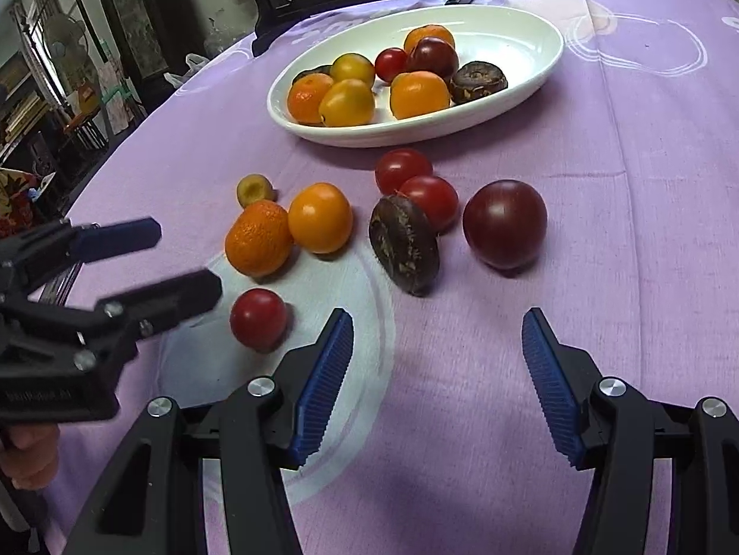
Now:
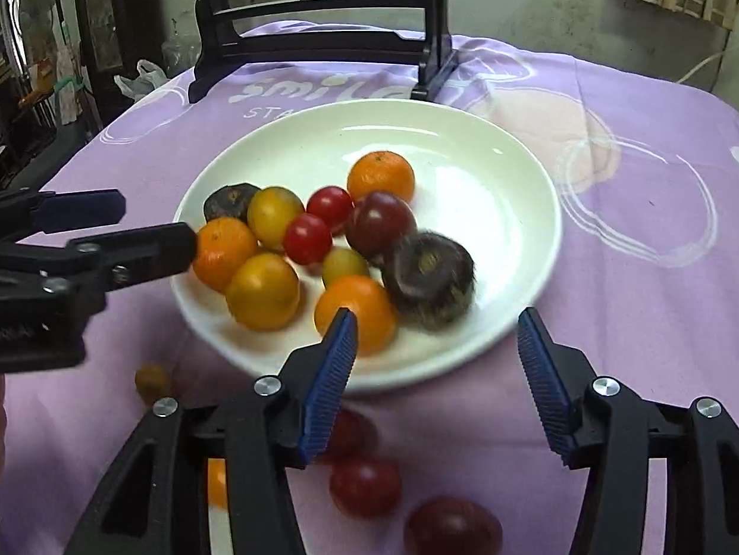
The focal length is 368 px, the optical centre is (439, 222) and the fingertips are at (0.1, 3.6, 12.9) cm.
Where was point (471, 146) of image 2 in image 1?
[493, 24]
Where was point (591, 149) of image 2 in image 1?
[592, 19]
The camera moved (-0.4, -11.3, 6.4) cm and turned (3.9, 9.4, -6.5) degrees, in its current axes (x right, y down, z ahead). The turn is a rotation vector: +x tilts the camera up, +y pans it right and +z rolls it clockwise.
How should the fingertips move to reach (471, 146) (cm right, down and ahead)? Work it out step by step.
Same point in image 1: (493, 24)
Lens distortion: too large to triangulate
Estimated depth ≈ 28.8 cm
Right of the camera = (x - centre x) * depth / focal length = (471 - 439) * 28.8 / 368 = 2.5 cm
Down from the camera = (y - centre y) * depth / focal length = (146 - 222) * 28.8 / 368 = -5.9 cm
From the fingertips = (right, down, depth) - fingertips = (2.5, -5.9, 28.8) - (0.1, 3.6, 12.9) = (2.4, -9.5, 15.9) cm
Between the fingers? no
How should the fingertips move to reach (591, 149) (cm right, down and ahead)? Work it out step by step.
Same point in image 1: (592, 19)
Lens distortion: too large to triangulate
Estimated depth ≈ 30.2 cm
Right of the camera ≈ 13.5 cm
Down from the camera ≈ -6.5 cm
From the fingertips = (right, down, depth) - fingertips = (13.5, -6.5, 30.2) - (0.1, 3.6, 12.9) = (13.4, -10.1, 17.3) cm
Between the fingers? no
